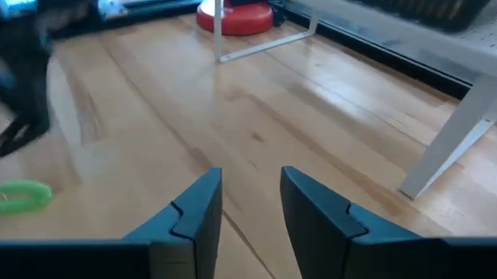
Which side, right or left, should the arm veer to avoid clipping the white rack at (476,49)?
left
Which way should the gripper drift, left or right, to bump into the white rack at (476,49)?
right
